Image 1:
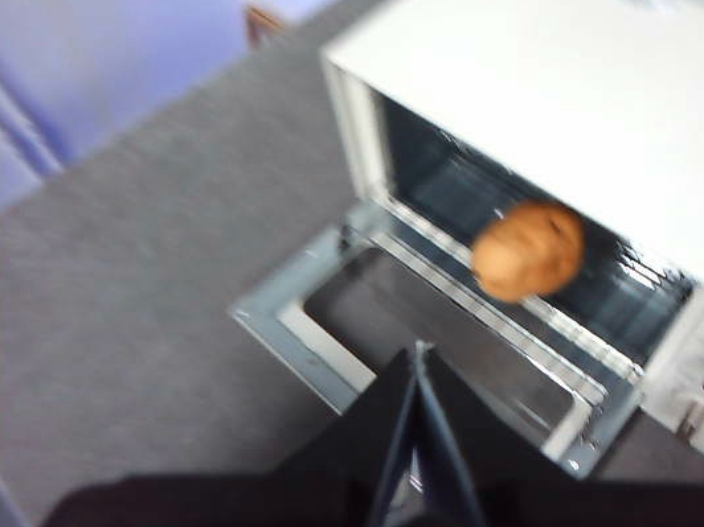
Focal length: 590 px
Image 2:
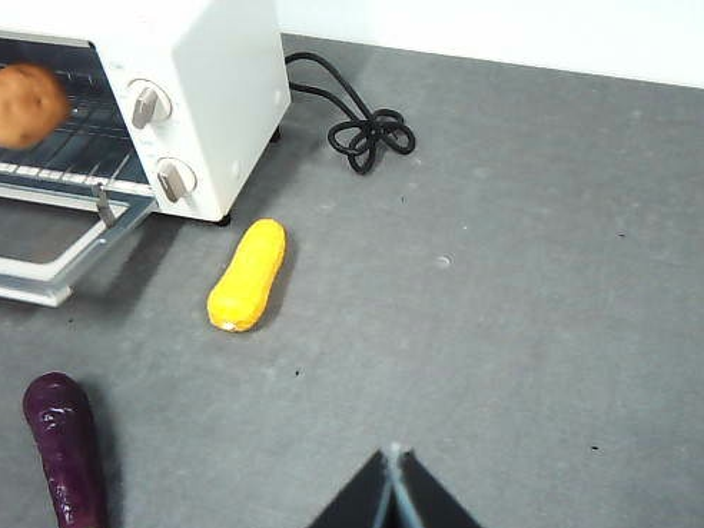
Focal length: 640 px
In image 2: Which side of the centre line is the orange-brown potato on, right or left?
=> Left
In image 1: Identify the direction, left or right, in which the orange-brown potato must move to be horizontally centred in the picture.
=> Left
